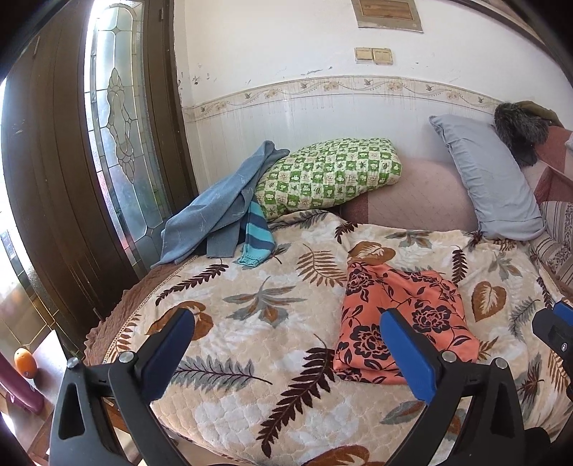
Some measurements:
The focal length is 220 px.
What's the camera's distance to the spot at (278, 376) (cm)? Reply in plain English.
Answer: The distance from the camera to the spot at (278, 376) is 30.4 cm.
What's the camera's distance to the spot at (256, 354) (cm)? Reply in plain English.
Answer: The distance from the camera to the spot at (256, 354) is 34.4 cm.
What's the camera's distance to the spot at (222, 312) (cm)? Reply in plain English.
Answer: The distance from the camera to the spot at (222, 312) is 44.2 cm.
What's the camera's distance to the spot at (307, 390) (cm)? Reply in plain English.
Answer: The distance from the camera to the spot at (307, 390) is 28.0 cm.
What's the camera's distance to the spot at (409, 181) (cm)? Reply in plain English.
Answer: The distance from the camera to the spot at (409, 181) is 68.2 cm.
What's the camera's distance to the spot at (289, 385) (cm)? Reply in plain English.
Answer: The distance from the camera to the spot at (289, 385) is 28.9 cm.
